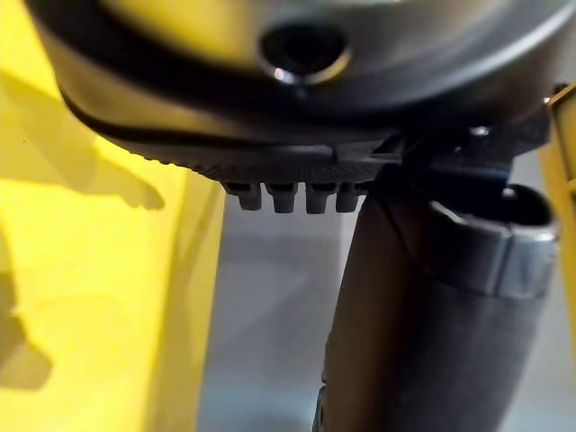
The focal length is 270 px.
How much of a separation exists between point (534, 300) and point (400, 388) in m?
0.028

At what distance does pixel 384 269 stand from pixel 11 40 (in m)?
0.199

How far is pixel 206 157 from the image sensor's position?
0.211 feet

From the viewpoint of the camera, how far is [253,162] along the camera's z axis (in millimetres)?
65

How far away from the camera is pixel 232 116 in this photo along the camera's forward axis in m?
0.048

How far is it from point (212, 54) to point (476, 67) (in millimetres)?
40

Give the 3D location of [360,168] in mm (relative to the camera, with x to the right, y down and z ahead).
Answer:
(15, -15, 65)

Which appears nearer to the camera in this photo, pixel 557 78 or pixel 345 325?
pixel 557 78

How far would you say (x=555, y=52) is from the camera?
0.135ft

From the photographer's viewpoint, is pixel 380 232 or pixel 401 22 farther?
pixel 380 232

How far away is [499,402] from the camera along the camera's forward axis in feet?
0.164

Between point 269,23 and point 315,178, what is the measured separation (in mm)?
42

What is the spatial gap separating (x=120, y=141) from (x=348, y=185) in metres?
0.067

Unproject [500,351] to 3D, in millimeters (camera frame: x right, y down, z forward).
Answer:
(35, 21, 46)

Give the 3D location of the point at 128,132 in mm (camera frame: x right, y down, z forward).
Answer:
(-35, -20, 55)

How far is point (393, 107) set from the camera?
1.74 inches

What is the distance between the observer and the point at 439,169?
50 mm

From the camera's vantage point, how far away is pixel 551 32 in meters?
0.038

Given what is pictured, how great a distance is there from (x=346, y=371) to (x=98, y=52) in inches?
3.13

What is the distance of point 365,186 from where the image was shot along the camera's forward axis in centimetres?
9.2

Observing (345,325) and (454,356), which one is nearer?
(454,356)
